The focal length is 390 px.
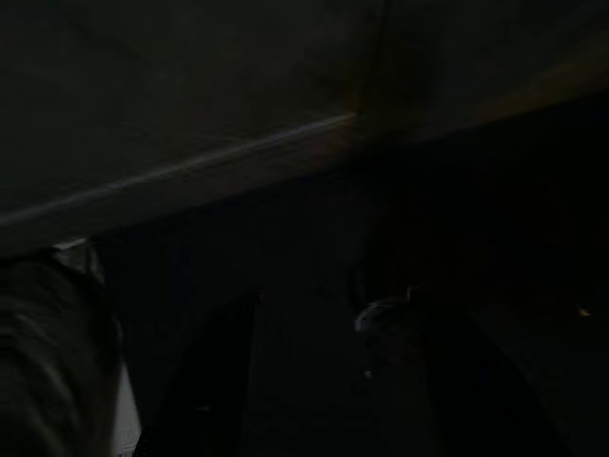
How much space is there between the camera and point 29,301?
555 millimetres

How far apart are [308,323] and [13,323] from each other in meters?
0.425

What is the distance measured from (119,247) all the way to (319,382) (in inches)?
16.12

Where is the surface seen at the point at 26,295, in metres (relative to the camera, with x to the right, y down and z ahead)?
(-0.408, 0.099, 0.558)

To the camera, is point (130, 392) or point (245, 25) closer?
point (245, 25)

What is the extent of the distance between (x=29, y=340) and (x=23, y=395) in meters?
0.071

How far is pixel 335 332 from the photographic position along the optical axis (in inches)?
25.11

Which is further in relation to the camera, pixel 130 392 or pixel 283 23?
pixel 130 392

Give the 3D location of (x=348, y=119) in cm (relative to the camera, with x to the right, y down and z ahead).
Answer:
(3.8, -9.6, 33.8)

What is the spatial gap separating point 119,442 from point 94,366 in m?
0.171

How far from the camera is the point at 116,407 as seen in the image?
2.174 ft

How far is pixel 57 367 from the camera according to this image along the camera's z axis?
54.0cm

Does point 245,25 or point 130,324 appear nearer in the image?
point 245,25

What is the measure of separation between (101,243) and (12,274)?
130 millimetres

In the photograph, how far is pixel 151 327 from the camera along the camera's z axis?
65.8 cm

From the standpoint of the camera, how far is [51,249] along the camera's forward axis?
0.640m

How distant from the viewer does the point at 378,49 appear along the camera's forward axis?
200 mm

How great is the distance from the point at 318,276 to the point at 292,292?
5.1cm

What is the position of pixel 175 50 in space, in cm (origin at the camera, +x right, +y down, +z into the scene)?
(-5.1, -6.9, 15.0)

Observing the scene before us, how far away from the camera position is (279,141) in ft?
1.142

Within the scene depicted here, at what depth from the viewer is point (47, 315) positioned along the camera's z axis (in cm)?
55.7
